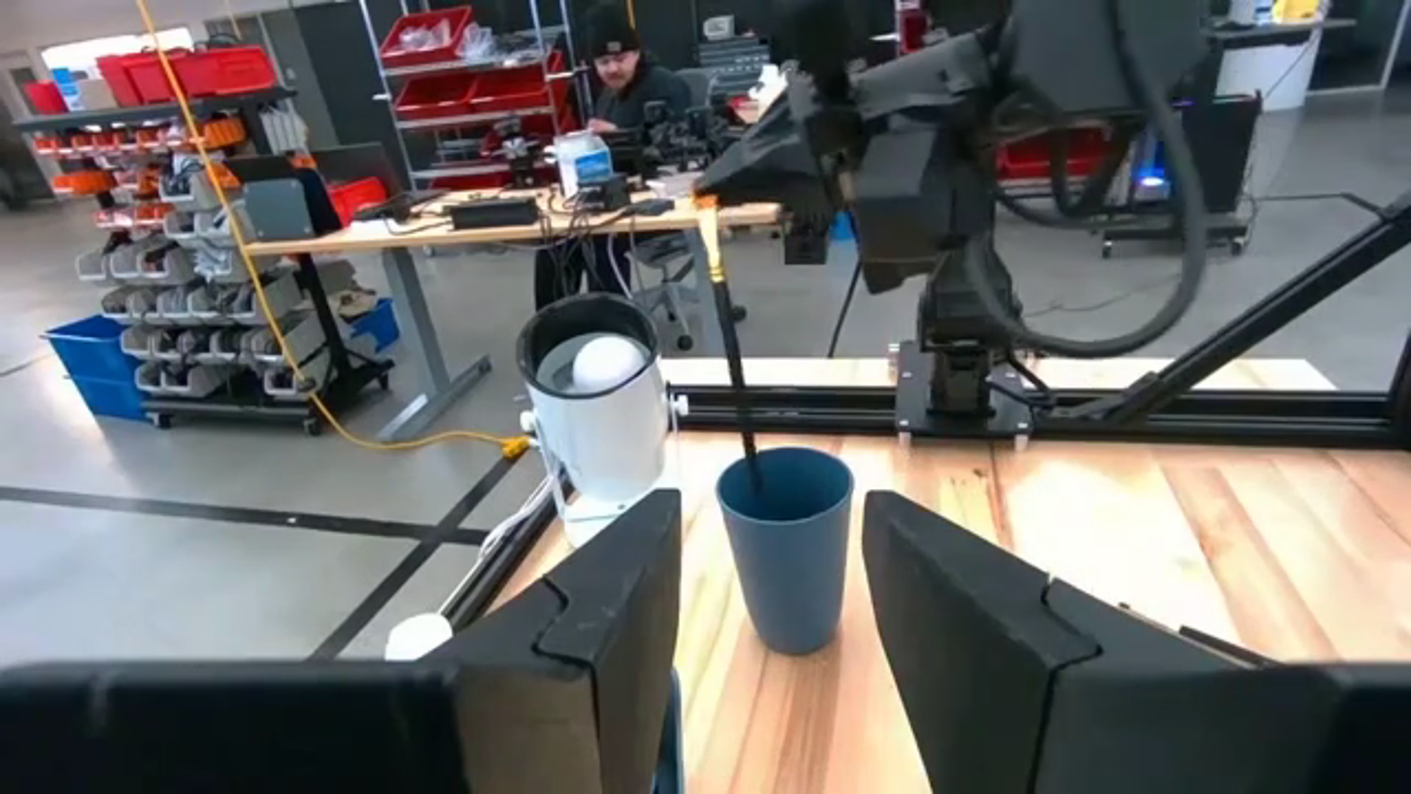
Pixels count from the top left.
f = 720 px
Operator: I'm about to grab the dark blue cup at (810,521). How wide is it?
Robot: 7 centimetres
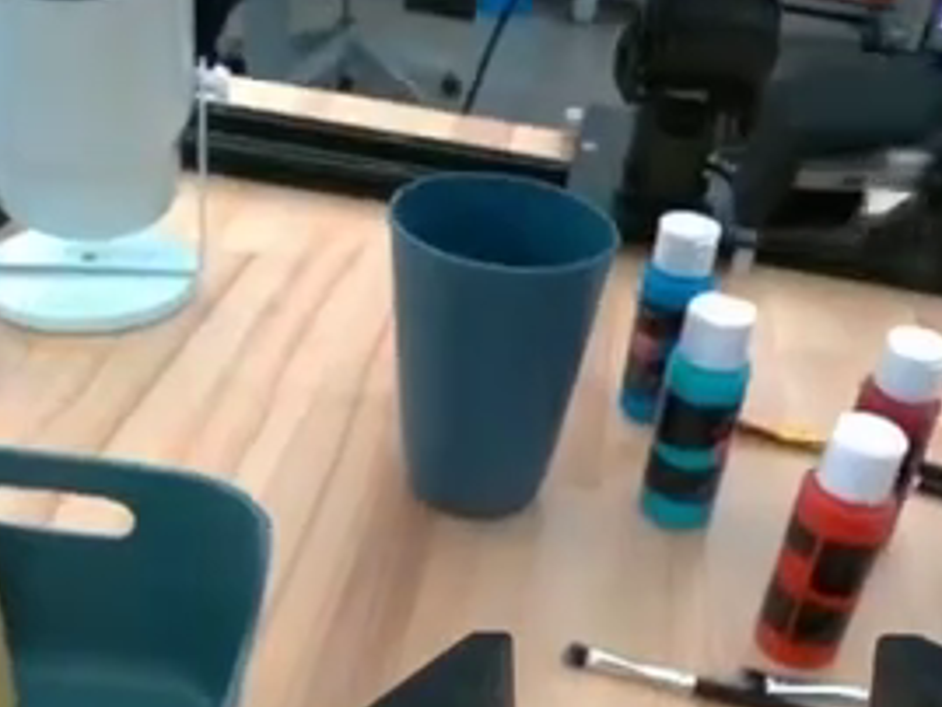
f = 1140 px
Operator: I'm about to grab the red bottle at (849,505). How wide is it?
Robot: 3 centimetres
